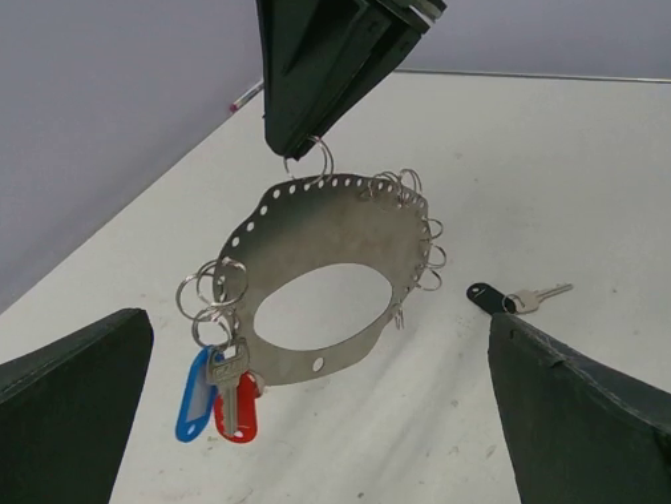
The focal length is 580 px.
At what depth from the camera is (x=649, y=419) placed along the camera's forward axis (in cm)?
8.0

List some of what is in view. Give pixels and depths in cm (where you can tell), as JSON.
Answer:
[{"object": "black key", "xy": [488, 297], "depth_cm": 48.1}, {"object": "keyring", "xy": [327, 160]}]

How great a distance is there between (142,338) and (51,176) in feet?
2.11

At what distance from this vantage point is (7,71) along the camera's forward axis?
0.63 m

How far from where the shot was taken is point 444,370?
44.2cm

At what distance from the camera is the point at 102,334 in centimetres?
12.2

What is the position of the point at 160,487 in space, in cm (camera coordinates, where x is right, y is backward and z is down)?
(-13.1, -42.7, 17.6)

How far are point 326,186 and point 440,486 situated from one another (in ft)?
0.74

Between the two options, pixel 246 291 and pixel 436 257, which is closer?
pixel 246 291

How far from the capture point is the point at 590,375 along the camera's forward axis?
9.8cm

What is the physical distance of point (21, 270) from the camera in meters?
0.70

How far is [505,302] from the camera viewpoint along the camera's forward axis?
471 mm

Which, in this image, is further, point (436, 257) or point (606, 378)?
point (436, 257)

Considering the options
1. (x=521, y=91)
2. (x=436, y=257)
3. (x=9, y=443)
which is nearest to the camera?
(x=9, y=443)

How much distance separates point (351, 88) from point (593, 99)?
51.3cm

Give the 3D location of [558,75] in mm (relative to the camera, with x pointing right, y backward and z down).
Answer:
(286, -734, -226)

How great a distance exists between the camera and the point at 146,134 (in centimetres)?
80.5

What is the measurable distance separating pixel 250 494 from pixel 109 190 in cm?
51.1
